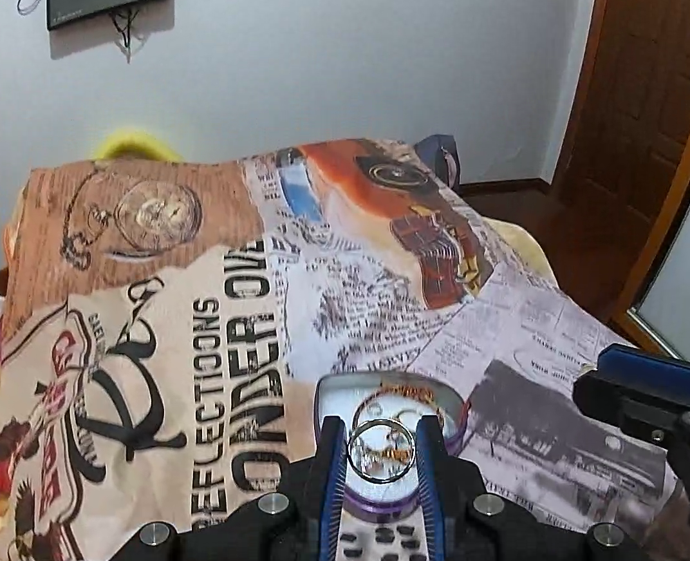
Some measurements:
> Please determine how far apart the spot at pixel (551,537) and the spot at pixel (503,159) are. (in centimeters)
207.0 cm
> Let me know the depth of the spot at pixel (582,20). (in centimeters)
141.7 cm
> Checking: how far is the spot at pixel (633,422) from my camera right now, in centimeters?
9.6 cm
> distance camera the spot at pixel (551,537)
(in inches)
2.3 in
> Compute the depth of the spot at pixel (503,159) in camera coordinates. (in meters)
1.859 m
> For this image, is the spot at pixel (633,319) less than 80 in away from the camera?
yes
